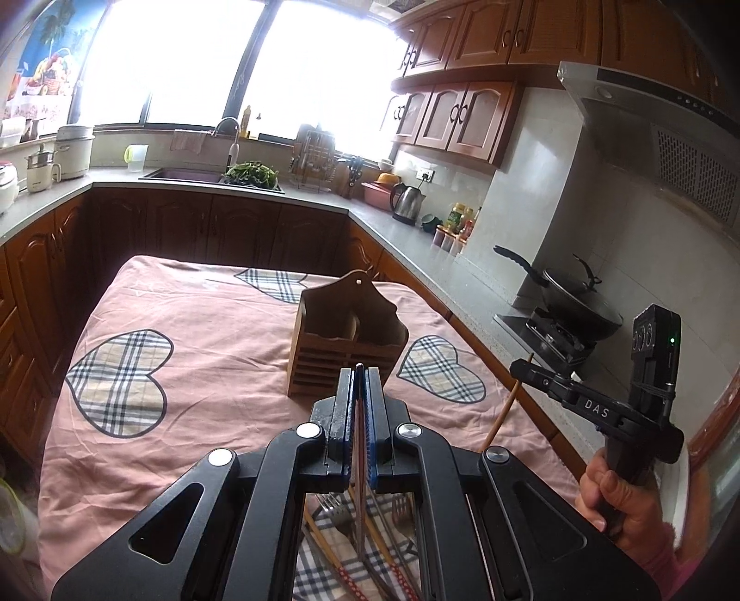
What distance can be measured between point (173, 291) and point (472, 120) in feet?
4.371

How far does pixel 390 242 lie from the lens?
1107 millimetres

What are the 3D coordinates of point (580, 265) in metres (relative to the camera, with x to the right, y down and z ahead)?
(0.888, -0.150, 0.868)

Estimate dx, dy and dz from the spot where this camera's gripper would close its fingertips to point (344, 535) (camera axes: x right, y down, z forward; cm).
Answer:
(-1.2, 21.8, 10.5)

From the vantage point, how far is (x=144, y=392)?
291 millimetres

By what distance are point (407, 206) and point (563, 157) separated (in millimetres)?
1004

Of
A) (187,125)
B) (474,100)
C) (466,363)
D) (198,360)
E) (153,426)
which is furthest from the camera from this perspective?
(187,125)

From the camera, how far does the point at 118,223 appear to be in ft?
3.372

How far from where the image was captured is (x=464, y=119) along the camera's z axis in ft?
3.492

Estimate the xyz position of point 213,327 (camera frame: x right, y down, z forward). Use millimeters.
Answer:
(-252, 43, 461)

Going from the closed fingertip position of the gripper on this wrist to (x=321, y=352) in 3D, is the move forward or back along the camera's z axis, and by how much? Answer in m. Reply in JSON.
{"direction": "forward", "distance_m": 0.233}

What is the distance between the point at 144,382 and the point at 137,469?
0.136 m

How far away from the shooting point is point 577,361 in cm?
65.1

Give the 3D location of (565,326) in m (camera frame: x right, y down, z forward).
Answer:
(0.625, 0.068, 0.681)

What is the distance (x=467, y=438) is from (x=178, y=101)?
236.5 centimetres

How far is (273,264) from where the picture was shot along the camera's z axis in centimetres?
151.3

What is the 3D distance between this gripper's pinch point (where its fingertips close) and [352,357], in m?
0.249

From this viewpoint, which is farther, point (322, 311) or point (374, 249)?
point (374, 249)

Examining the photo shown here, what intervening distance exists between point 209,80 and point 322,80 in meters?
0.836

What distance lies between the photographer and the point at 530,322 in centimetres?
76.8

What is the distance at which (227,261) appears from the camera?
4.605 feet

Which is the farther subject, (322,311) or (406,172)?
(406,172)

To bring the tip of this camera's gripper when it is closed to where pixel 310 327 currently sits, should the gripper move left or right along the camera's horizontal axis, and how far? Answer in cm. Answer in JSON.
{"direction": "left", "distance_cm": 6.4}

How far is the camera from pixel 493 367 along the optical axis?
0.629m

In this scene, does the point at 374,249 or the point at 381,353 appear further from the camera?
the point at 374,249

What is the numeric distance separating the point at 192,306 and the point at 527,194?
3.615 ft

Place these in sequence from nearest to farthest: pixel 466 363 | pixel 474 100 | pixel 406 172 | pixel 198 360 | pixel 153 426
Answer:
pixel 153 426 → pixel 198 360 → pixel 466 363 → pixel 474 100 → pixel 406 172
